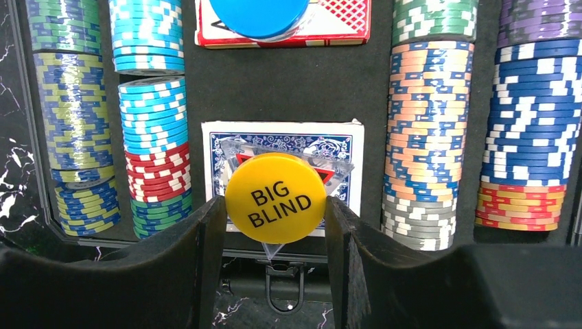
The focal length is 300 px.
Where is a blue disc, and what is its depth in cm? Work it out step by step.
Pixel: (259, 18)
Opposite edges: (220, 19), (299, 19)
Size in the image = 299 - 220 = 79 px
Physical size: about 3.7 cm
Depth = focal length * physical size / size in the image = 300 * 3.7 / 79 = 14.1 cm
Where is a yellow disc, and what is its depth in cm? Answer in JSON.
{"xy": [275, 195], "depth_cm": 14.4}
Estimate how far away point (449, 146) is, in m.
0.144
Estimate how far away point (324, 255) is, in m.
0.180
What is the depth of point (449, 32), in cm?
13.4
